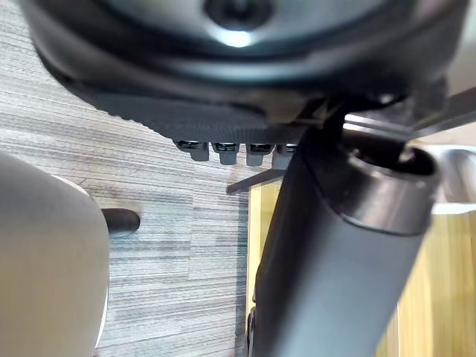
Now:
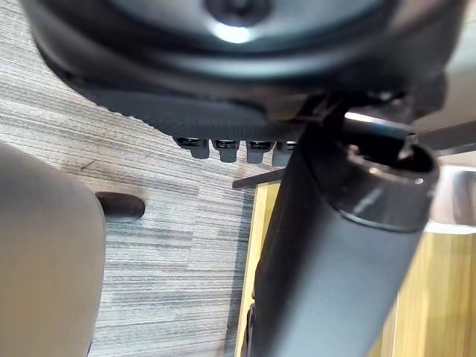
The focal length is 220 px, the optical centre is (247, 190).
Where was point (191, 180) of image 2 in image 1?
[184, 189]
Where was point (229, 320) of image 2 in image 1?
[236, 327]
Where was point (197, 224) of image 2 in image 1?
[194, 232]
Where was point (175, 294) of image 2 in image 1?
[178, 306]
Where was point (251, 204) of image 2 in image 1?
[246, 208]
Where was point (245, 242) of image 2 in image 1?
[245, 246]
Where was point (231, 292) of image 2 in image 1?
[236, 299]
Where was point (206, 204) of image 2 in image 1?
[201, 212]
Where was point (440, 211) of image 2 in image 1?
hidden
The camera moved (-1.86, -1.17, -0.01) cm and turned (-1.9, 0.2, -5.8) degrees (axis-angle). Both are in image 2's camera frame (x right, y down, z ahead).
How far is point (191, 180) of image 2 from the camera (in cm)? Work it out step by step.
Same point in image 1: (184, 189)
Lens distortion: small
Without the rotation = (184, 189) rotated by (1.9, -0.2, 5.8) degrees = (184, 175)
Shift in x = 184 − 191 = -7 px, too small to triangulate
Depth ≈ 59.6 cm
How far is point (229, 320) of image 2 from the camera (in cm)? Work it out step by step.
Same point in image 1: (236, 327)
Lens distortion: small
Without the rotation = (236, 327) rotated by (1.9, -0.2, 5.8) degrees = (222, 315)
Shift in x = 222 − 229 = -7 px, too small to triangulate
Depth ≈ 65.1 cm
